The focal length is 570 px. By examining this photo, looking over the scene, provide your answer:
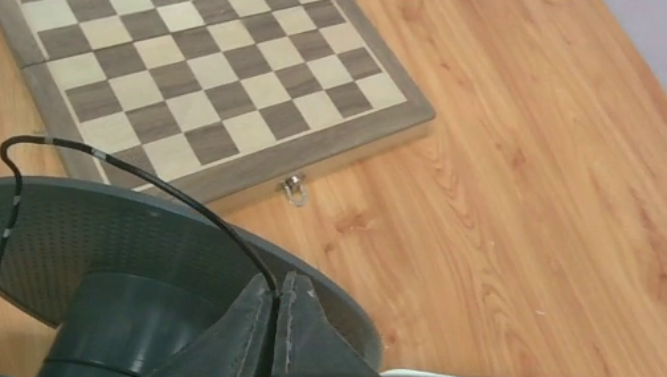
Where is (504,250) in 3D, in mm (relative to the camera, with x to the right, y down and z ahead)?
(137, 51, 463)

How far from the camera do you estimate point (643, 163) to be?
572mm

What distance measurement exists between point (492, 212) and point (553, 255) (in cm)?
6.1

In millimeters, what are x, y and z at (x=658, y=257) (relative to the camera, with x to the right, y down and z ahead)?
(284, 61, 512)

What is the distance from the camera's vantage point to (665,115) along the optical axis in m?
0.624

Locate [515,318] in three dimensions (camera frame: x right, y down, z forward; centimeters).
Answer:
(13.6, 9.8, 43.2)

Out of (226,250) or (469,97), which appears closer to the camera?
(226,250)

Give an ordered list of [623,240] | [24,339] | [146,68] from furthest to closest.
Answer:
[623,240] > [146,68] > [24,339]

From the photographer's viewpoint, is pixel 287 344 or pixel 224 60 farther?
pixel 224 60

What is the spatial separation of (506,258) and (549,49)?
27.5cm

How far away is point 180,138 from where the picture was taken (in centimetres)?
39.3

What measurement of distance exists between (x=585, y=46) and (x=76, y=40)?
521 millimetres

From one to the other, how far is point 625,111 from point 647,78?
7.3 cm

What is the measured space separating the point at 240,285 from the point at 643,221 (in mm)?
457

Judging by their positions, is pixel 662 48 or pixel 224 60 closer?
pixel 224 60

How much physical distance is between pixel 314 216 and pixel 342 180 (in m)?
0.043

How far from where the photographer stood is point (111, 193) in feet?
0.570

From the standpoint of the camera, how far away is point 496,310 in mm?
431

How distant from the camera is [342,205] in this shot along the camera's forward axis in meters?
0.437

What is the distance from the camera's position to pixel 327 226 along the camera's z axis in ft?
1.388

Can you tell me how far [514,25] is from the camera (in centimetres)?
62.6

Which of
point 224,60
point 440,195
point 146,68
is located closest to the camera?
point 146,68

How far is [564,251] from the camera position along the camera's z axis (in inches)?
19.01
